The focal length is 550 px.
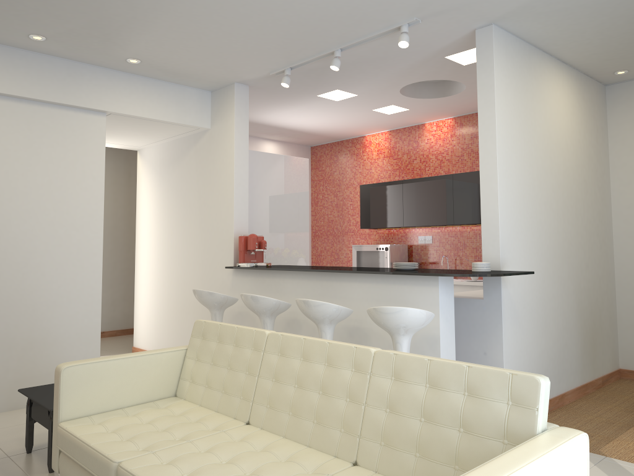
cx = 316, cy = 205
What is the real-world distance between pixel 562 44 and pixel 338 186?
472cm

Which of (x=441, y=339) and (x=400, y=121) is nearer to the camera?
(x=441, y=339)

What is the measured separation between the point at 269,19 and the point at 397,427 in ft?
10.6

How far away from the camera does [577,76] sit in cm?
558

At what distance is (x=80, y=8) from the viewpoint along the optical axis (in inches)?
162

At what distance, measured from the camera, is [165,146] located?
701 cm

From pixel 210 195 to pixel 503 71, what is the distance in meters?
3.35

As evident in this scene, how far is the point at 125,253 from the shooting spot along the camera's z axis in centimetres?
912

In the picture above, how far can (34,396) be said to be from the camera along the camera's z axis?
363 cm

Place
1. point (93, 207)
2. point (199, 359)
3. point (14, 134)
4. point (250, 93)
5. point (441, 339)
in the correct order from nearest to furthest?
point (199, 359) → point (441, 339) → point (14, 134) → point (93, 207) → point (250, 93)

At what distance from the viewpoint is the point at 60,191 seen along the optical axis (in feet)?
17.0

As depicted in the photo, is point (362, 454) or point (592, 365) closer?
point (362, 454)

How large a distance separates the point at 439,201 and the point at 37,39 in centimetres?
493

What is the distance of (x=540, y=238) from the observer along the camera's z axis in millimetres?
4770

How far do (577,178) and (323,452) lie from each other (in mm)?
4104

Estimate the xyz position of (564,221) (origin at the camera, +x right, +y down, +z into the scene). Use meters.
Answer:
(2.32, 0.15, 5.14)

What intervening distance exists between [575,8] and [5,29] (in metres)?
4.53

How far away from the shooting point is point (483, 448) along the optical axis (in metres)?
2.01

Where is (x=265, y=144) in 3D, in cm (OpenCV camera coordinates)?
(-83, -99, 895)

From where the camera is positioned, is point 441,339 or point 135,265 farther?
point 135,265

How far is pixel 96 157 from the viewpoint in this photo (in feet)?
17.8

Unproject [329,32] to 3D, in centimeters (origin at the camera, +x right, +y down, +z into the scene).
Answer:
(10, -145, 460)

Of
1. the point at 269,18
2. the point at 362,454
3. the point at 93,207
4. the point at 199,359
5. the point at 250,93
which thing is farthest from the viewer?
the point at 250,93
